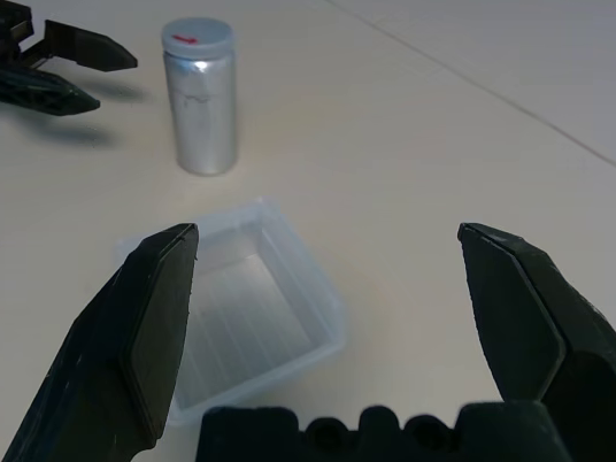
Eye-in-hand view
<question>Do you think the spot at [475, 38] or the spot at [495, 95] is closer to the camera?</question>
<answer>The spot at [495, 95]</answer>
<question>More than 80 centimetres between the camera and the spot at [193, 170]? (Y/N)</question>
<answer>N</answer>
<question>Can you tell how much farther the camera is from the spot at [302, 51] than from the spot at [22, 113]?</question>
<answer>Roughly 16.0 centimetres</answer>
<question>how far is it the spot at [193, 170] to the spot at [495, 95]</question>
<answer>Roughly 36.8 centimetres</answer>
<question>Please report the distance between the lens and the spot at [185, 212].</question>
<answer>Roughly 34.7 centimetres</answer>
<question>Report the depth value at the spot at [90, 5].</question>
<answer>Roughly 63.1 centimetres</answer>
